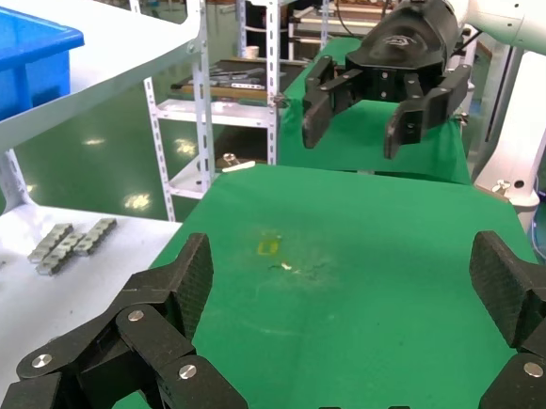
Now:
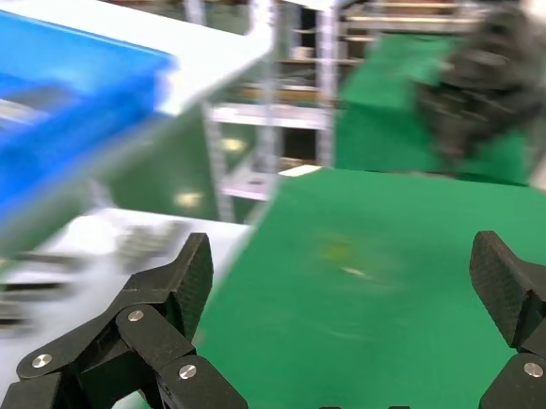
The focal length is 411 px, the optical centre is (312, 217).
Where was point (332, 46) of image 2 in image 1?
[277, 44]
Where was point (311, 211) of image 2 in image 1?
[248, 207]
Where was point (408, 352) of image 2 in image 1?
[339, 347]
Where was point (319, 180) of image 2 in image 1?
[257, 175]
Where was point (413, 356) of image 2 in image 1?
[344, 351]
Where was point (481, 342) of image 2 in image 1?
[412, 335]
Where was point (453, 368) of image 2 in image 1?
[383, 361]
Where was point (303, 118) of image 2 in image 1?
[251, 117]
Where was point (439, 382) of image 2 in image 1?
[368, 376]
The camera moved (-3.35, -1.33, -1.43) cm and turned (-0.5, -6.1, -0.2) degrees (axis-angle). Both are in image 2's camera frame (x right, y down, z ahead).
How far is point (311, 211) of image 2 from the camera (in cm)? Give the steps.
In image 1: (248, 207)
Lens distortion: small
Without the rotation = (248, 207) rotated by (0.5, 6.1, 0.2) degrees = (292, 203)
Disparity in x = 292 - 311 = -19 px
Pixels from centre = 292 - 312 = -20 px
Depth = (focal length × move right - pixels from centre × move ahead) / disparity = (411 × (-3.35) - (-20) × (-1.43)) / (-19) = (-1376.85 - 28.6) / (-19) = -1405.45 / (-19) = 74.0 cm
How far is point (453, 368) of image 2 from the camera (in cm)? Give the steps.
In image 1: (383, 361)
Lens distortion: small
Without the rotation = (383, 361) rotated by (0.5, 6.1, 0.2) degrees = (428, 361)
Disparity in x = 428 - 453 = -25 px
Pixels from centre = 428 - 312 = 116 px
Depth = (focal length × move right - pixels from centre × move ahead) / disparity = (411 × (-3.35) - 116 × (-1.43)) / (-25) = (-1376.85 - (-165.88)) / (-25) = -1210.97 / (-25) = 48.4 cm
